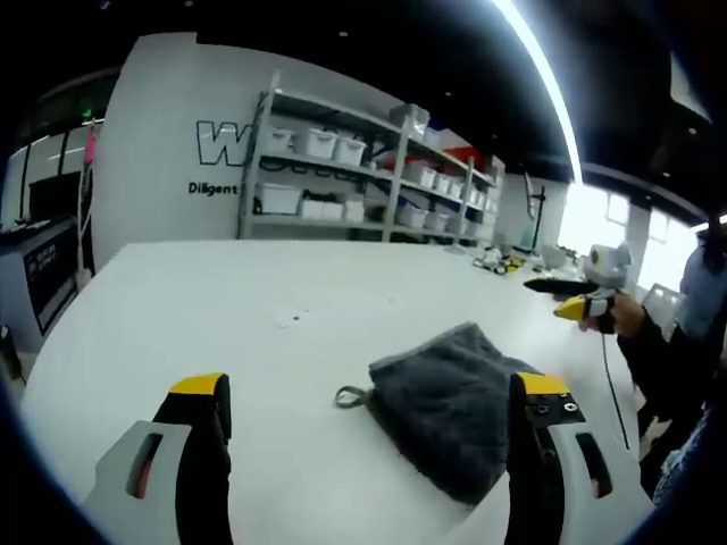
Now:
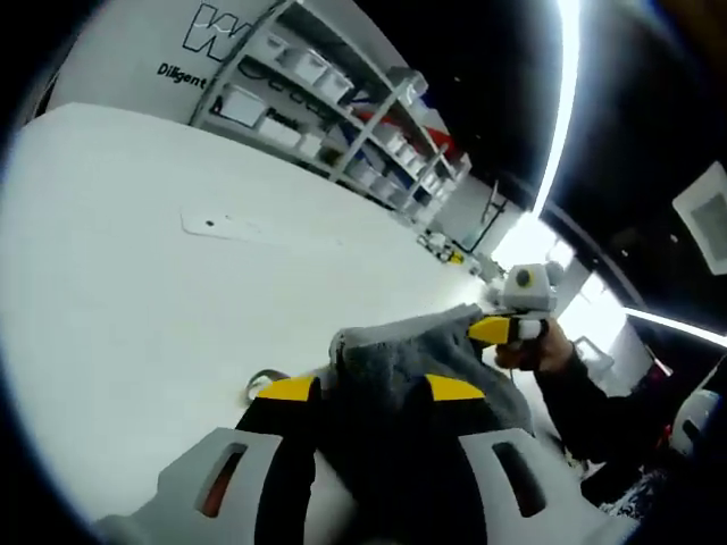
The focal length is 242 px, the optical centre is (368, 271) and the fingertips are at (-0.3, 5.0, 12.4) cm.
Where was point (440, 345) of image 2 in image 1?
[442, 351]
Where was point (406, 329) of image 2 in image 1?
[421, 343]
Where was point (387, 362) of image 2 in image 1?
[404, 372]
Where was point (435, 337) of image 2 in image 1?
[438, 347]
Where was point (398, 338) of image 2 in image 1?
[413, 354]
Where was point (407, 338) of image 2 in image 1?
[417, 353]
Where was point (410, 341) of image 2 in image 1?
[419, 354]
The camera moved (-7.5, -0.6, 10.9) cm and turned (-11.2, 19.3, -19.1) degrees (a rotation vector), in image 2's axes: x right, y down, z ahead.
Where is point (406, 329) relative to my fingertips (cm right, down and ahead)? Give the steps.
Match in image 1: (421, 343)
Lens distortion: small
Without the rotation = (421, 343) rotated by (11.2, -19.3, 19.1) degrees = (322, 293)
Disparity in x = 322 - 406 = -84 px
Pixels from centre = 322 - 368 = -46 px
Depth = (focal length * move right - pixels from centre * move ahead) / disparity = (242 * (-7.5) - (-46) * 10.9) / (-84) = (-1815 - (-501.4)) / (-84) = -1313.6 / (-84) = 15.6 cm
Right of the camera = (x - centre x) * depth / focal length = (406 - 368) * 15.6 / 242 = 2.4 cm
Down from the camera = (y - centre y) * depth / focal length = (329 - 271) * 15.6 / 242 = 3.7 cm
Offset = (right, down, depth) - fingertips = (2.4, 3.7, 15.6) - (-0.3, 5.0, 12.4) = (2.7, -1.3, 3.2) cm
Would the fingertips close on that exact spot? no
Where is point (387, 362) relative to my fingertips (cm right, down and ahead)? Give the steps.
Match in image 1: (404, 372)
Lens distortion: small
Without the rotation = (404, 372) rotated by (11.2, -19.3, 19.1) degrees = (297, 315)
Disparity in x = 297 - 387 = -90 px
Pixels from centre = 297 - 368 = -71 px
Depth = (focal length * move right - pixels from centre * move ahead) / disparity = (242 * (-7.5) - (-71) * 10.9) / (-90) = (-1815 - (-773.9)) / (-90) = -1041.1 / (-90) = 11.6 cm
Right of the camera ~ 1.0 cm
Down from the camera ~ 4.7 cm
Offset = (right, down, depth) - fingertips = (1.0, 4.7, 11.6) - (-0.3, 5.0, 12.4) = (1.3, -0.3, -0.8) cm
Would the fingertips close on that exact spot? yes
